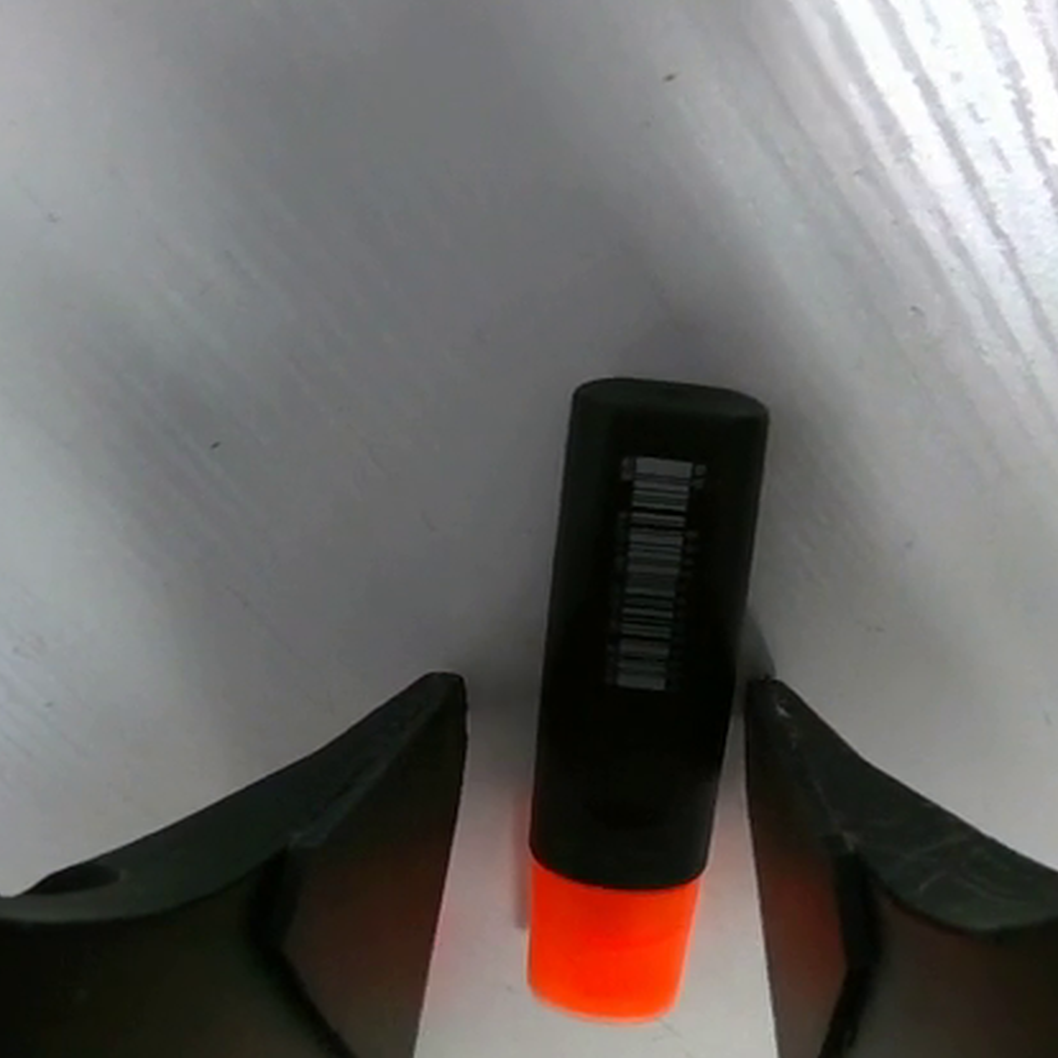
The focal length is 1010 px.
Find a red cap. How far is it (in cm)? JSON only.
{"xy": [606, 946], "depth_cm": 15.7}
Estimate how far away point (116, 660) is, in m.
0.152
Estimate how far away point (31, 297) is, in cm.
12.4
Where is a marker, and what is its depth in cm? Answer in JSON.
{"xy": [663, 463], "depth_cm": 12.0}
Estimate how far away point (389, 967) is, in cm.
10.8
